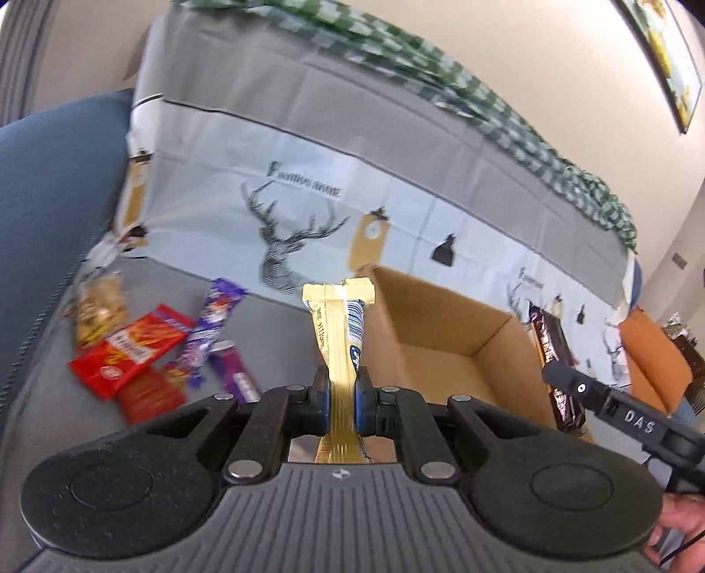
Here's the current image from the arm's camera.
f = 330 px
- Camera distance of the spot at pixel (404, 396)?
- roughly 9.9 cm
- What's the camera's distance to the spot at pixel (459, 401)?
- roughly 9.1 cm
- Would the spot at pixel (480, 430) be farther from the viewpoint than the spot at pixel (371, 213)?
- no
- Figure out the depth difference between the spot at pixel (349, 217) and the closer spot at pixel (295, 371)
- roughly 19.8 cm
- What is the distance between the camera and the spot at pixel (501, 165)?
- roughly 62.5 cm
- Give the 3D distance separating the spot at pixel (371, 213) and the spot at pixel (480, 430).
- roughly 54.1 cm
